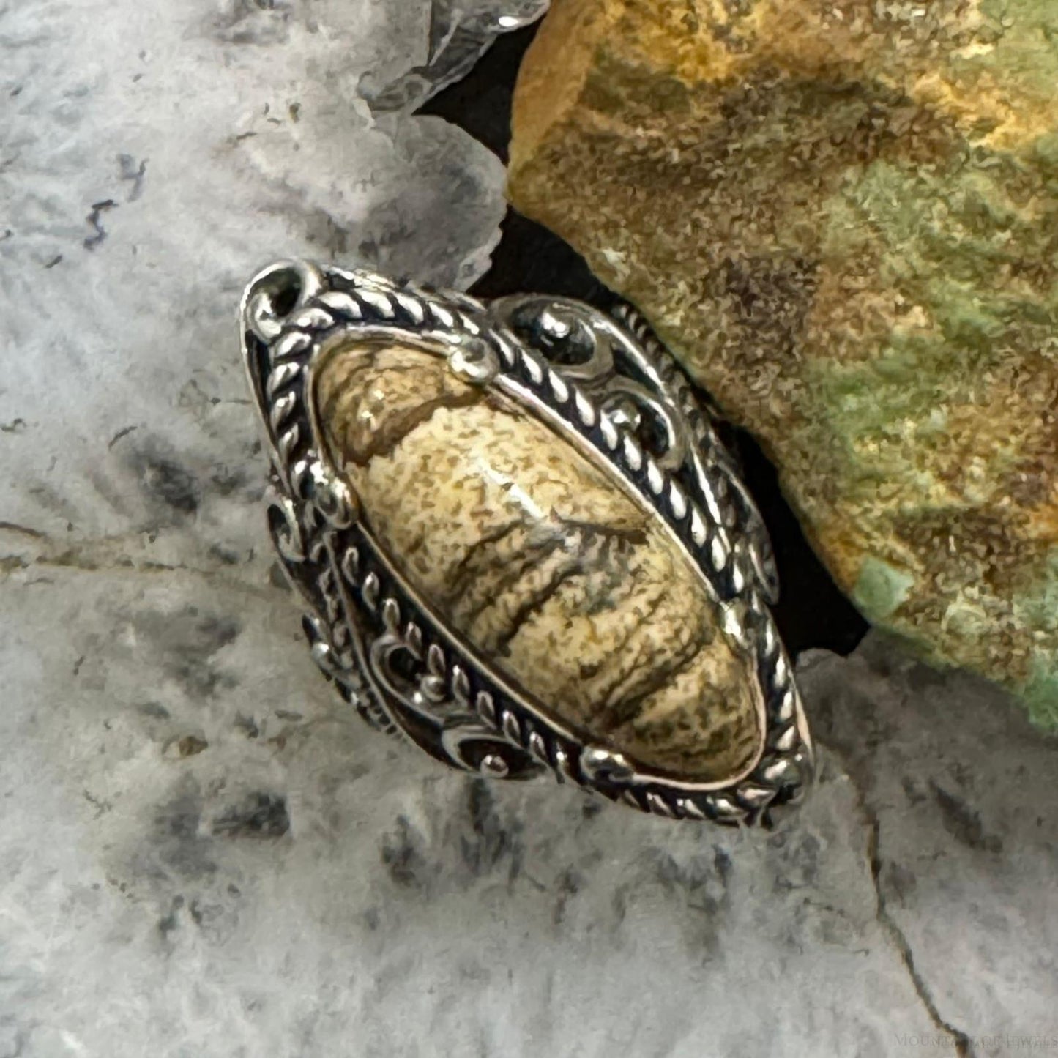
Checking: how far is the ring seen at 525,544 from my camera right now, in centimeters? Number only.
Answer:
8.5
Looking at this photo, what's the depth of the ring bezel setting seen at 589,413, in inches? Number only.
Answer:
3.5
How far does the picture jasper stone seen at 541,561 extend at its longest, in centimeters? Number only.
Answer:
2.1
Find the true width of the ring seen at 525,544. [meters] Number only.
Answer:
0.017
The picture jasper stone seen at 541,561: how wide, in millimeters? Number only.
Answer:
8
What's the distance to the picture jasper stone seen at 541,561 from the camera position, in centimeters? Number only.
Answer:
8.5
